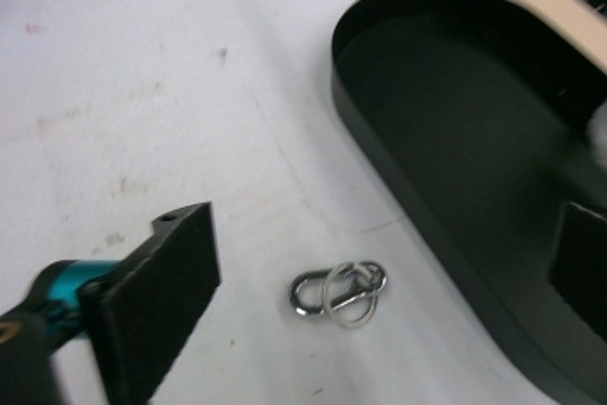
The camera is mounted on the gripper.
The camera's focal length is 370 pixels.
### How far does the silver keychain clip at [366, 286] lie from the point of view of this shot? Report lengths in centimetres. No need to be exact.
18 centimetres.

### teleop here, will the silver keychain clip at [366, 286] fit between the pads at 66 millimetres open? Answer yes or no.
Yes.

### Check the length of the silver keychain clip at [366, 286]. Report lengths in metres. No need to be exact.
0.04 metres.

